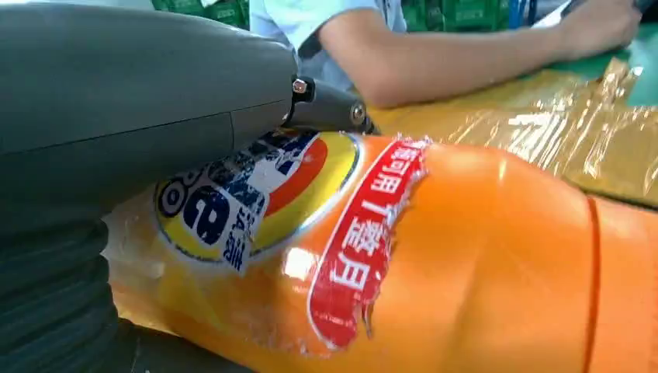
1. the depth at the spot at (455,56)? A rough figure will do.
14 inches
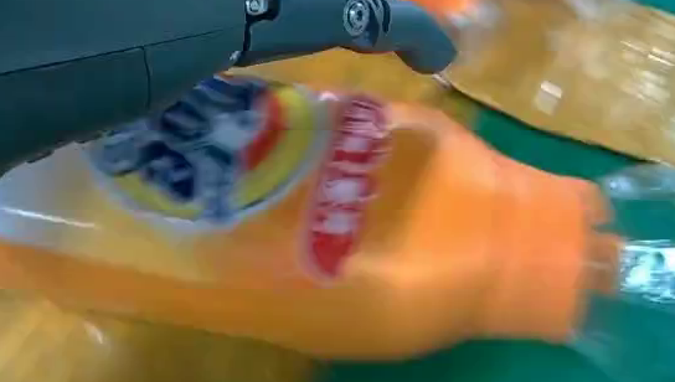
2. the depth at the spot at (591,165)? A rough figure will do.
9 inches
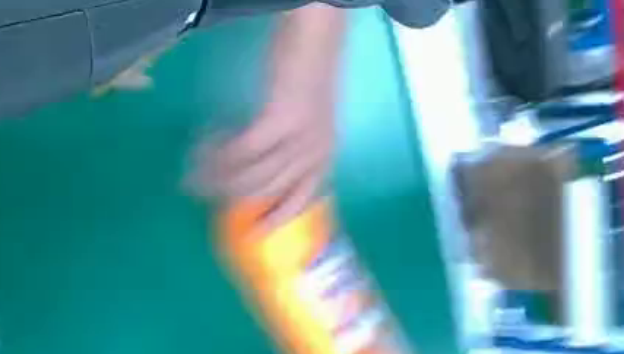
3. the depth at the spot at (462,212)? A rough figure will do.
36 inches
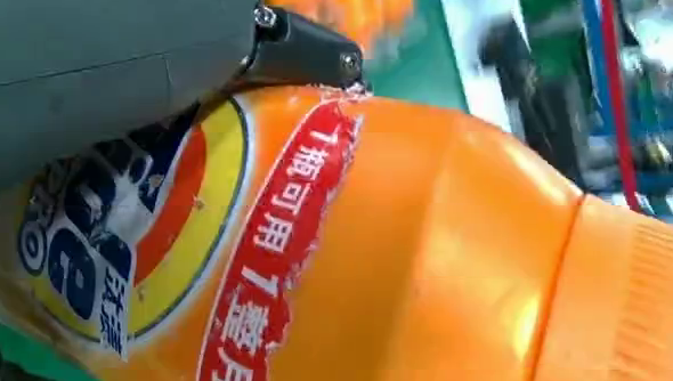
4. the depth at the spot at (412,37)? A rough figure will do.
26 inches
